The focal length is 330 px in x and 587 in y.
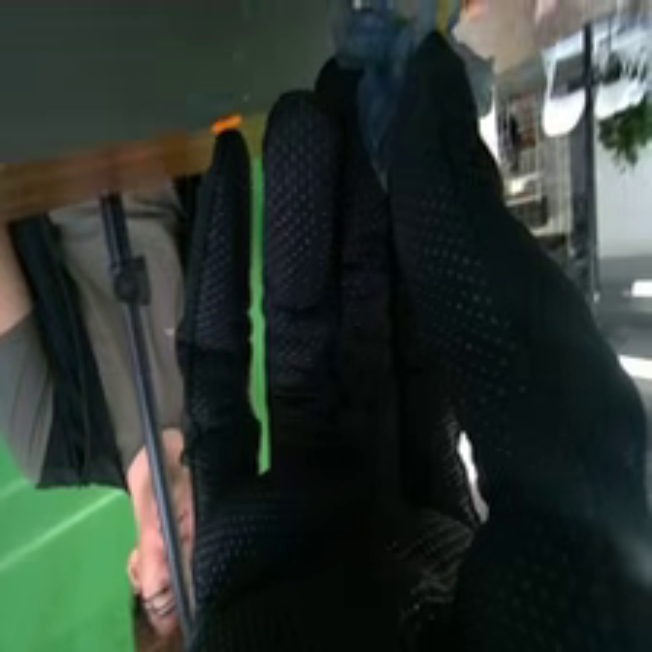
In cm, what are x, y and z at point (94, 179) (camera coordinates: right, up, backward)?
(-20.4, 7.1, -28.3)

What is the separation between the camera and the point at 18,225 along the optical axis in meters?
0.563

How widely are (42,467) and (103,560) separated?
0.611 meters

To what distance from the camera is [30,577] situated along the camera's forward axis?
39.91 inches

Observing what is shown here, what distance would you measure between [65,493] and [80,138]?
3.801 feet

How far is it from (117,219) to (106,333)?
1.156 feet

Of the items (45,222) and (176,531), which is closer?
(176,531)

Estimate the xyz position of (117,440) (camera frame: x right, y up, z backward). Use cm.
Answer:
(-44.0, -13.7, -68.0)

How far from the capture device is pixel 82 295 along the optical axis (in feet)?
2.008

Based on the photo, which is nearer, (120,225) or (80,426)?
(120,225)

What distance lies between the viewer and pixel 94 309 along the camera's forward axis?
62.0cm

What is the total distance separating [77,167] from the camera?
0.798 feet

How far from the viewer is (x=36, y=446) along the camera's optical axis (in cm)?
62.3

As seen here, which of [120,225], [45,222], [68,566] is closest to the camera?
[120,225]

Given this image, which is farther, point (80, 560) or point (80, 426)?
point (80, 560)

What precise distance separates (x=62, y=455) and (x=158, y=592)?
255 mm

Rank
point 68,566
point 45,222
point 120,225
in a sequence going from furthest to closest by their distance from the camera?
point 68,566 > point 45,222 > point 120,225

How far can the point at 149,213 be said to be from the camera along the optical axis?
2.215 ft

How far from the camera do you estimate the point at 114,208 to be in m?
0.351

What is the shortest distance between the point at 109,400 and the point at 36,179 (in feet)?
1.642

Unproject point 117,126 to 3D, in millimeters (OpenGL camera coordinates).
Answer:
(-142, 75, -219)

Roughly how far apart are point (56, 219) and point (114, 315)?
0.129 m

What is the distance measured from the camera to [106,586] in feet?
3.698
